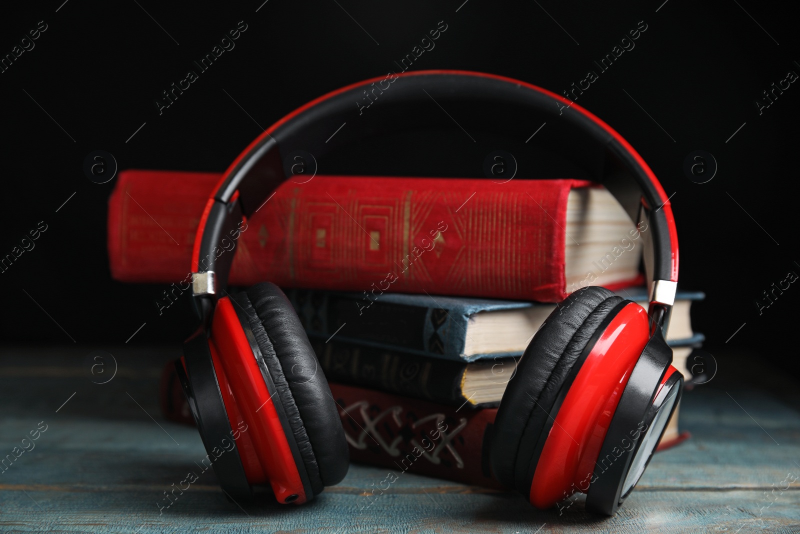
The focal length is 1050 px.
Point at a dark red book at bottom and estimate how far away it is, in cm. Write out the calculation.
Pixel: (393, 431)
Edge pixels: (162, 390), (486, 450)
Span in the image = sqrt((486 - 162)^2 + (450 - 390)^2) = 330 px
Actual span ≈ 12.9 cm
Distance from the camera = focal length * actual span / span in the image = 1050 * 12.9 / 330 = 41.0 cm
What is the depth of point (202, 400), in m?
0.348
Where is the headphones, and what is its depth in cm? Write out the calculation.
Pixel: (555, 379)
Edge pixels: (195, 307), (667, 323)
Span in the image = sqrt((667 - 195)^2 + (323 - 307)^2) = 472 px
Actual span ≈ 15.7 cm
Distance from the camera = focal length * actual span / span in the image = 1050 * 15.7 / 472 = 34.9 cm
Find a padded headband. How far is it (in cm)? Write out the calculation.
Pixel: (415, 114)
Edge pixels: (227, 170), (639, 158)
Span in the image = sqrt((639 - 227)^2 + (170 - 158)^2) = 412 px
Actual span ≈ 15.4 cm
Distance from the camera = focal length * actual span / span in the image = 1050 * 15.4 / 412 = 39.2 cm
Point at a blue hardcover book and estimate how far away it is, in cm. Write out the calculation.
Pixel: (446, 323)
Edge pixels: (299, 316), (699, 336)
Span in the image = sqrt((699 - 299)^2 + (336 - 316)^2) = 400 px
Actual span ≈ 15.6 cm
Distance from the camera = focal length * actual span / span in the image = 1050 * 15.6 / 400 = 41.0 cm
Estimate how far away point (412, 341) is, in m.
0.406
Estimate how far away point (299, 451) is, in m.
0.348
